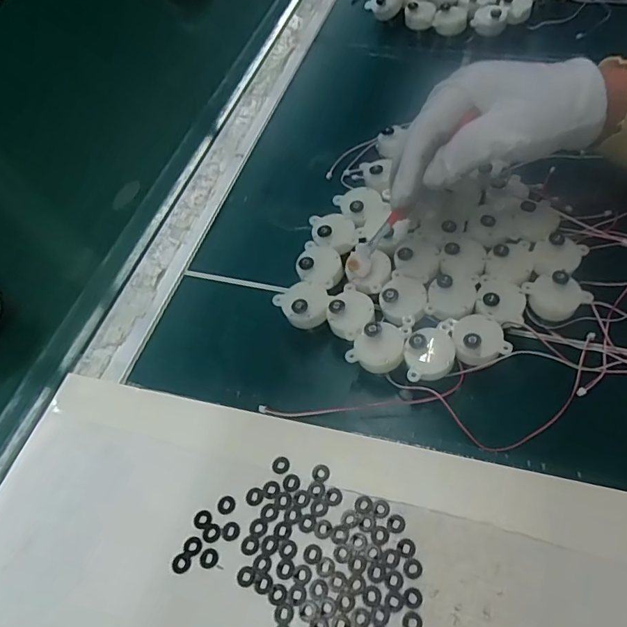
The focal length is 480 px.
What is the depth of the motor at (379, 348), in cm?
31.4
